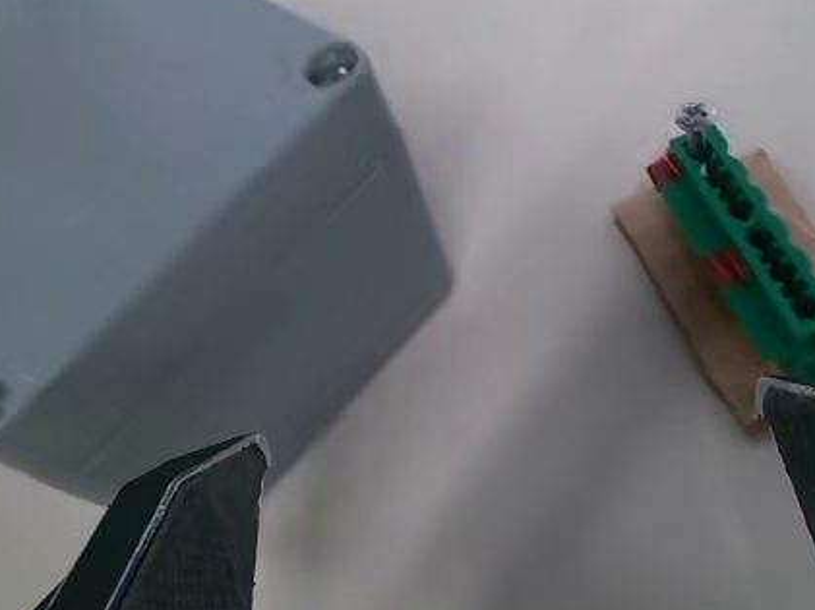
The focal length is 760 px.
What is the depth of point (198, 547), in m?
0.08
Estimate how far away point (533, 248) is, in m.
0.15
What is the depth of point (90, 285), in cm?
8.9
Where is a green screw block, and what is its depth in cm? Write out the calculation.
Pixel: (796, 324)
Endpoints: (719, 284), (788, 234)
Apparent size = √((788 - 719)² + (284 - 234)²) = 85 px
Physical size ≈ 1.3 cm
Depth = focal length · physical size / apparent size = 760 · 1.3 / 85 = 11.6 cm
